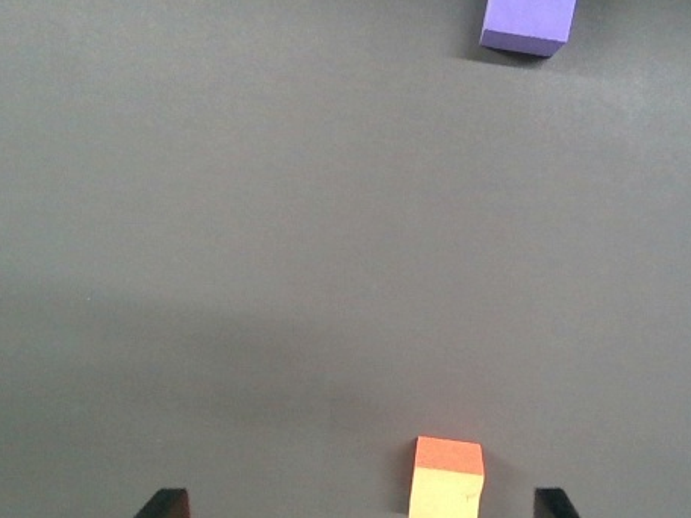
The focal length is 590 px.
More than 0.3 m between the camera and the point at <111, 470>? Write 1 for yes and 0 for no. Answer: 1
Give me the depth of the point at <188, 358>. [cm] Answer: About 56.9 cm
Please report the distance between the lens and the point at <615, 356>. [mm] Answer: About 506 mm
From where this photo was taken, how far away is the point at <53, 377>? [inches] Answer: About 23.4 in
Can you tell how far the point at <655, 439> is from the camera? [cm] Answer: About 50.9 cm
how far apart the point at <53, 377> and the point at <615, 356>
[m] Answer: About 0.540 m
